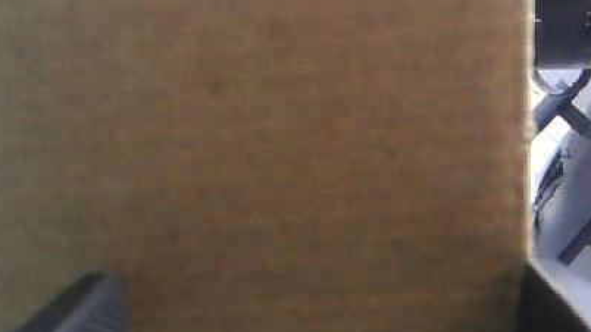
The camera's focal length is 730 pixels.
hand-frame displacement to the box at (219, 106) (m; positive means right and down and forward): (-0.016, -0.036, +0.002)
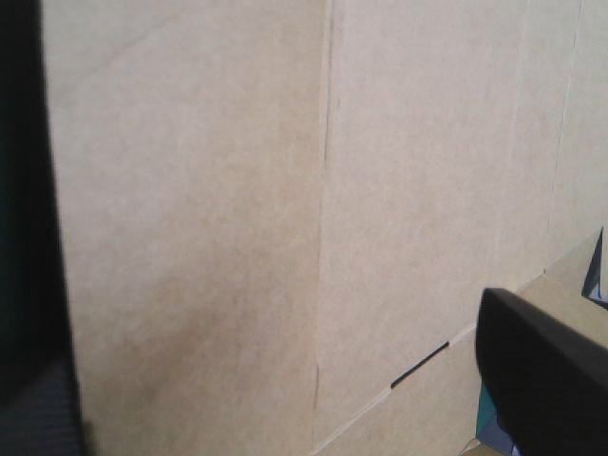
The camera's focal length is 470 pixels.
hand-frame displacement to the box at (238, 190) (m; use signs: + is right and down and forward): (-0.020, -0.026, +0.033)
